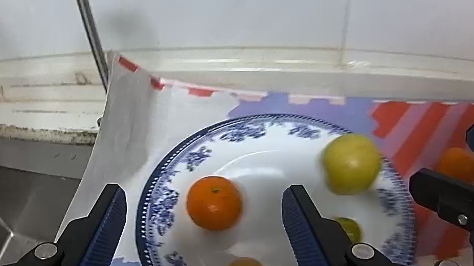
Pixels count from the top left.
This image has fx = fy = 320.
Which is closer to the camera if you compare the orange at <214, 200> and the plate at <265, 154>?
The orange
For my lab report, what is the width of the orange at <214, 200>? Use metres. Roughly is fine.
0.04 m
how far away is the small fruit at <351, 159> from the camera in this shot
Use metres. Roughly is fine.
0.22 m
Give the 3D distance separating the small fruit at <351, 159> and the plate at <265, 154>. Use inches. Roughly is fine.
3 in
